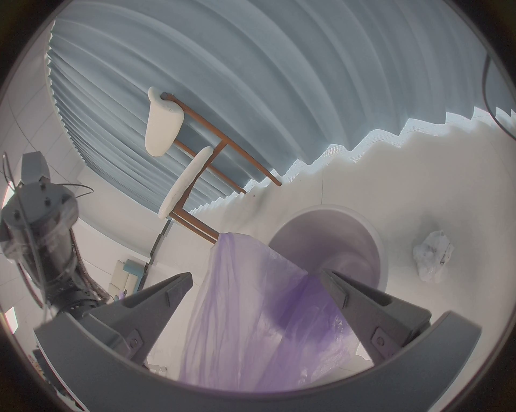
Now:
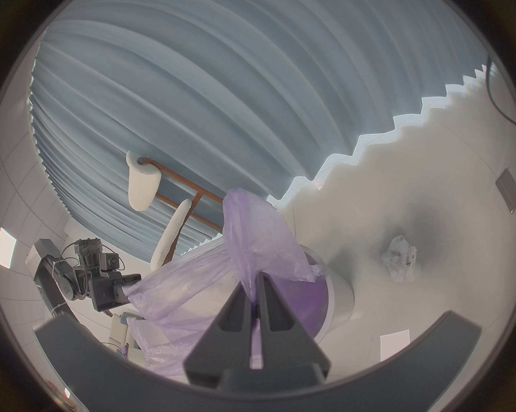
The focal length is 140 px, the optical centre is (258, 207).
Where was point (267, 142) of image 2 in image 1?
[310, 97]
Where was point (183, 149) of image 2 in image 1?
[213, 90]
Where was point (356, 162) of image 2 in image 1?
[400, 145]
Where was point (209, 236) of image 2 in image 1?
[224, 194]
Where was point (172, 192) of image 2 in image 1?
[192, 140]
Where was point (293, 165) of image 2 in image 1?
[335, 129]
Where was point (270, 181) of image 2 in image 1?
[304, 141]
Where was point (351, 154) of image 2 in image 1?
[397, 134]
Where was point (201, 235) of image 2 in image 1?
[216, 191]
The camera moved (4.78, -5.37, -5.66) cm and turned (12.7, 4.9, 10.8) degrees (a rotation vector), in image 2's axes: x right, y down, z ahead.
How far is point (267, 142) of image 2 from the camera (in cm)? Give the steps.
Match in image 1: (310, 97)
Lens distortion: too large to triangulate
Depth ≈ 58.6 cm
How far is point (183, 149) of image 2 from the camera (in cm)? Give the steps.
Match in image 1: (213, 90)
Lens distortion: too large to triangulate
Depth ≈ 59.9 cm
